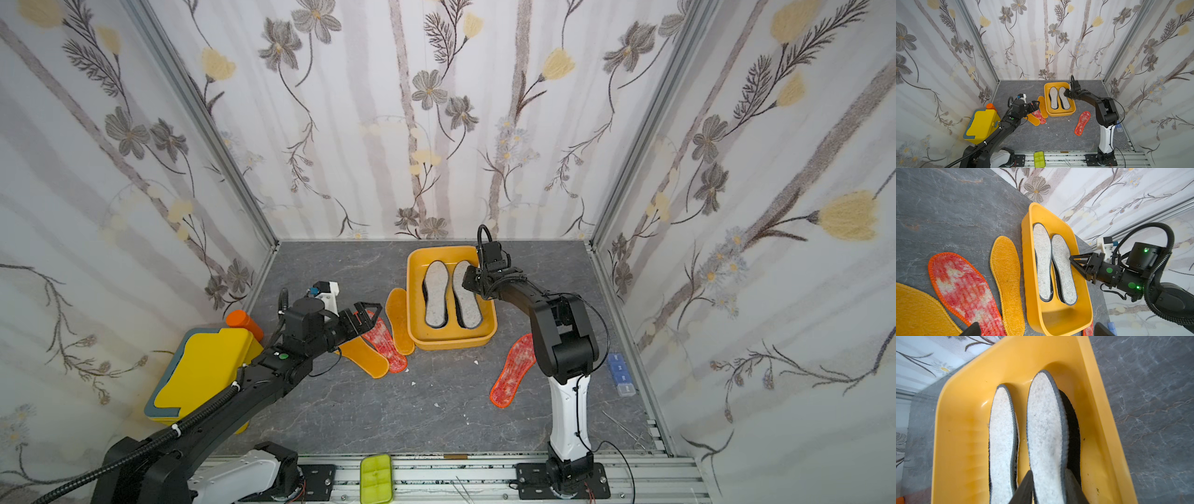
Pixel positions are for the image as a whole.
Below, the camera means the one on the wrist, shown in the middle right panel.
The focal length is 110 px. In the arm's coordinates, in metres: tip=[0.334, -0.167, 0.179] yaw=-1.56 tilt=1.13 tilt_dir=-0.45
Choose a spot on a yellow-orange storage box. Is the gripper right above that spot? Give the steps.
Yellow-orange storage box: pixel (1059, 322)
Where the gripper would land: (978, 328)
Error right in the image ≈ 0.221 m
Error up in the image ≈ 0.013 m
Image right, in the arm's axes = (cos(yaw), sin(yaw)) = (cos(-1.56), sin(-1.56)) = (0.011, -1.000)
Image up, in the arm's axes = (-sin(yaw), cos(yaw)) = (1.000, 0.011)
Move = error right × image right + error up × image up = 0.221 × (0.011, -1.000) + 0.013 × (1.000, 0.011) = (0.015, -0.221) m
New position = tip + move = (0.334, -0.167) + (0.015, -0.221) = (0.349, -0.388) m
Distance to move = √(0.015² + (-0.221)²) = 0.222 m
Lined up (within 0.02 m)? 0.222 ≥ 0.02, so no
